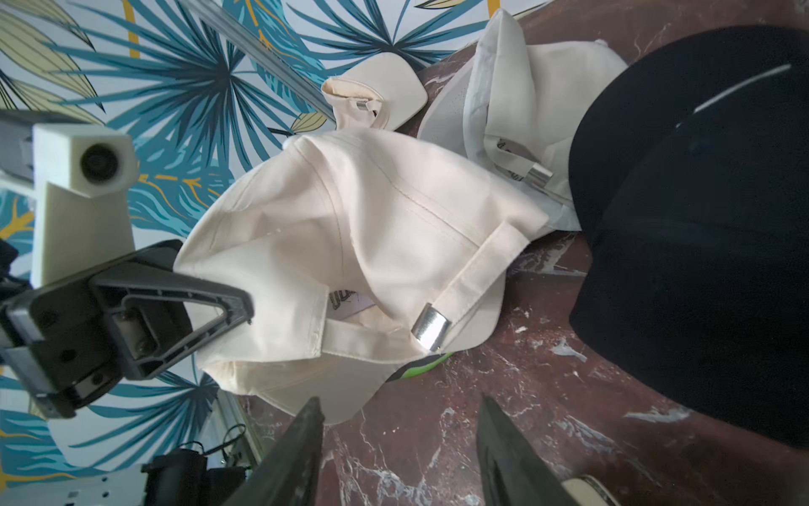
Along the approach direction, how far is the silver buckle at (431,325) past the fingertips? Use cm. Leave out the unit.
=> 6.7
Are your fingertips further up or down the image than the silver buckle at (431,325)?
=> Down.
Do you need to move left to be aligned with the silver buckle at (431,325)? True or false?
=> False.
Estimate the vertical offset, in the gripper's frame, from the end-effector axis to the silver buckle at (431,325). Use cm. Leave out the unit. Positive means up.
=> -2.3
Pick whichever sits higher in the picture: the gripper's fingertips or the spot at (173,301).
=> The spot at (173,301).
